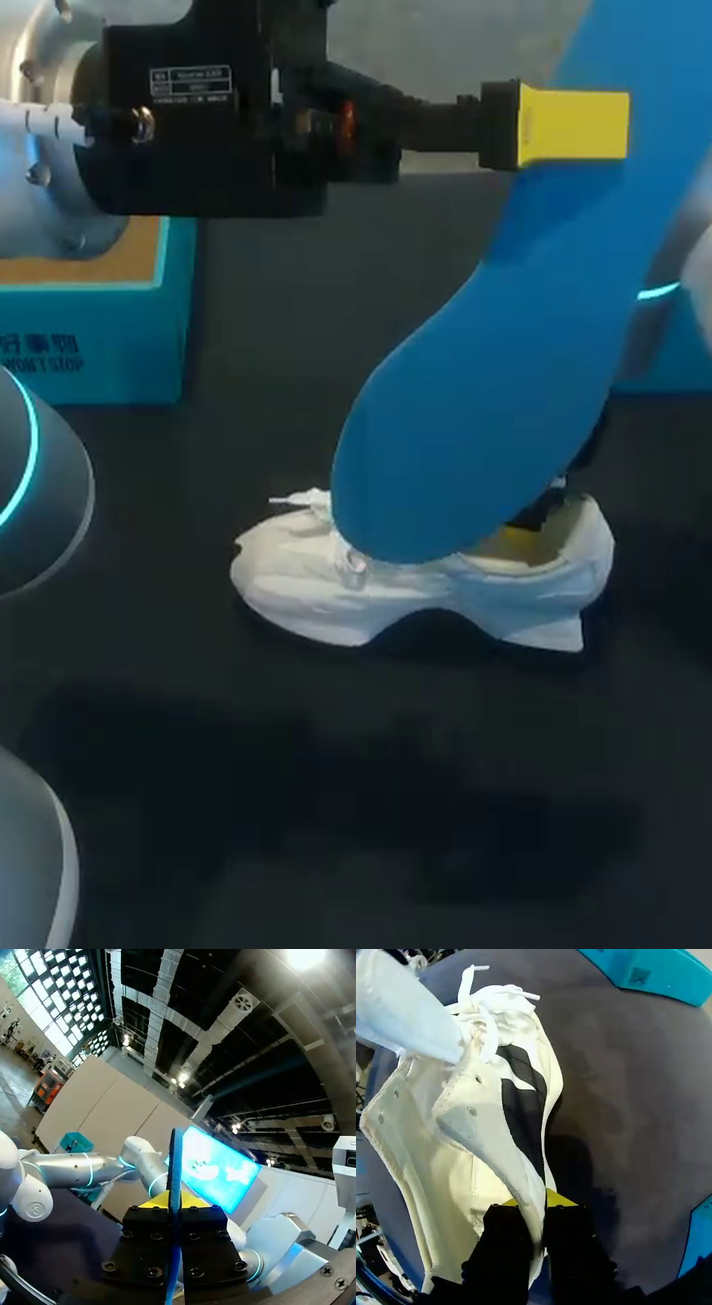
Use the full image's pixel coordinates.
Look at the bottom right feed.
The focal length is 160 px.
Operator: Determine whether the surface at (627, 1216) is positioned farther from the camera than the surface at (589, 1027).
Robot: No.
Operator: What is the depth value of the surface at (677, 1090)? Answer in mm. Answer in a sentence.
Robot: The depth is 161 millimeters.
Operator: Where along the depth axis is the surface at (603, 1176), counting from the camera? Answer in mm. Tell me briefly.
Robot: Looks like 166 millimeters.
Operator: Work out how far the surface at (658, 1108) is from the camera's viewpoint. Answer in mm. Tell me briefly.
Robot: Roughly 164 millimeters from the viewpoint.
Operator: From the surface at (589, 1027), how far is the surface at (558, 1005)? Answer in mm. Answer in a sentence.
Robot: My estimate is 64 millimeters.
